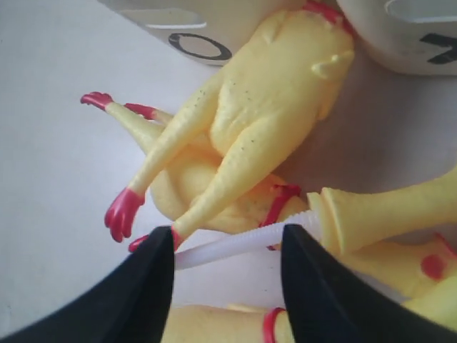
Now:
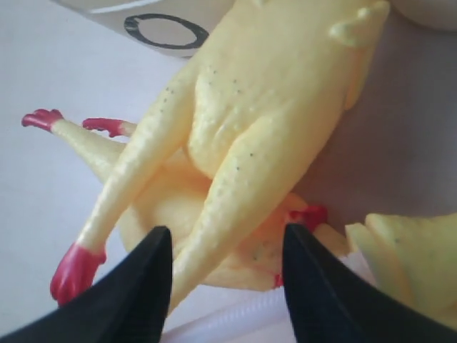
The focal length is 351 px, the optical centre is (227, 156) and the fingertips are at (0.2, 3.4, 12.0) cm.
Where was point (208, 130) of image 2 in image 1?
[225, 122]
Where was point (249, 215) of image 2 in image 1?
[246, 180]
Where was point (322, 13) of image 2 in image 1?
[309, 54]
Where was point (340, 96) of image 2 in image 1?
[314, 110]
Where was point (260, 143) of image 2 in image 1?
[259, 134]
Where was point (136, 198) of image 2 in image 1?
[169, 163]
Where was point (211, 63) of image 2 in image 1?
[232, 78]
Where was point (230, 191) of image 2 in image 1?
[236, 162]
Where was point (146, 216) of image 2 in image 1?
[174, 177]
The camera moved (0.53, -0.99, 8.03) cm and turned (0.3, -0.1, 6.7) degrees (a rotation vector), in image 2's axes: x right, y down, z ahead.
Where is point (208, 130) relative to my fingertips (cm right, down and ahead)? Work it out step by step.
Same point in image 1: (225, 122)
Lens distortion: small
With the camera's turn undone = (225, 122) rotated by (-0.3, 0.1, -6.7) degrees = (222, 124)
Shift in x = 222 - 208 = 14 px
Pixels from centre = 222 - 227 = -5 px
Depth = (focal length × move right - pixels from centre × move ahead) / shift = (351 × 0.53 - (-5) × 8.03) / 14 = (186.03 - (-40.15)) / 14 = 226.18 / 14 = 16.2 cm
Right of the camera = (x - centre x) × depth / focal length = (208 - 227) × 16.2 / 351 = -0.9 cm
Down from the camera = (y - centre y) × depth / focal length = (130 - 156) × 16.2 / 351 = -1.2 cm
Offset = (right, down, depth) - fingertips = (-0.9, -1.2, 16.2) - (0.2, 3.4, 12.0) = (-1.1, -4.6, 4.2) cm
If I closed now, would that point be between the fingertips? no
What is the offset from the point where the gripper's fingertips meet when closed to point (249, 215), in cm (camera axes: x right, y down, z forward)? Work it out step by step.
Same point in image 1: (246, 180)
Lens distortion: small
With the camera's turn undone = (246, 180) rotated by (-0.3, 0.1, -6.7) degrees = (249, 179)
Shift in y = 179 - 215 = -36 px
Pixels from centre = 179 - 156 = 23 px
Depth = (focal length × move down - pixels from centre × move ahead) / shift = (351 × (-0.99) - 23 × 8.03) / (-36) = (-347.49 - 184.69) / (-36) = -532.18 / (-36) = 14.8 cm
Right of the camera = (x - centre x) × depth / focal length = (249 - 227) × 14.8 / 351 = 0.9 cm
Down from the camera = (y - centre y) × depth / focal length = (215 - 156) × 14.8 / 351 = 2.5 cm
Offset = (right, down, depth) - fingertips = (0.9, 2.5, 14.8) - (0.2, 3.4, 12.0) = (0.7, -0.9, 2.8) cm
If I closed now, would that point be between the fingertips? no
